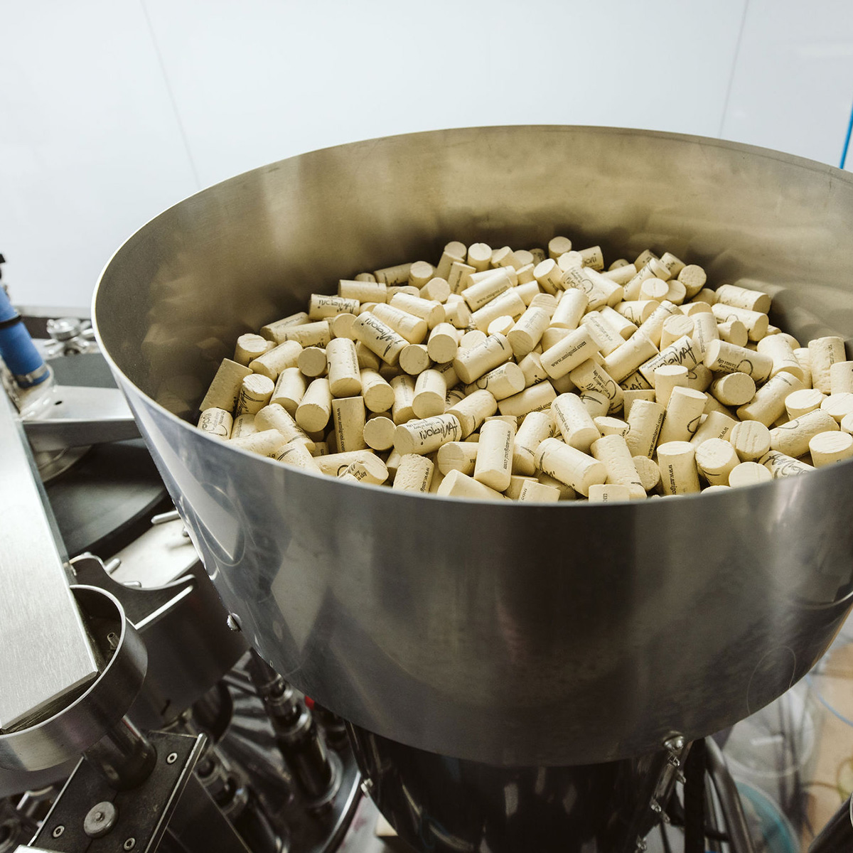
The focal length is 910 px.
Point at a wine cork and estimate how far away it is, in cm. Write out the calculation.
Position in the image: (570, 465)
Endpoints: (537, 449), (604, 482)
Size in pixels = √((604 − 537)² + (482 − 449)²) = 75 px
Actual size ≈ 4.3 cm
Distance from the camera = focal length × actual size ÷ size in pixels = 910 × 4.3 ÷ 75 = 52.2 cm
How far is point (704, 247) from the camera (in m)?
0.69
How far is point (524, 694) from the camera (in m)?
0.37
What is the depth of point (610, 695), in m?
0.37
